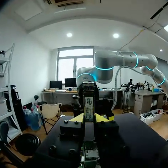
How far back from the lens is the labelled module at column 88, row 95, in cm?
10.8 centimeters
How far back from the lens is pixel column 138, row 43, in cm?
199.2 centimeters
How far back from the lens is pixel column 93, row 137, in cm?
34.8 centimeters
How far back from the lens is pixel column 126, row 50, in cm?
271.9 centimeters
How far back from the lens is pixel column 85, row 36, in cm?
217.3 centimeters
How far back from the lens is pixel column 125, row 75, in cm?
274.2 centimeters
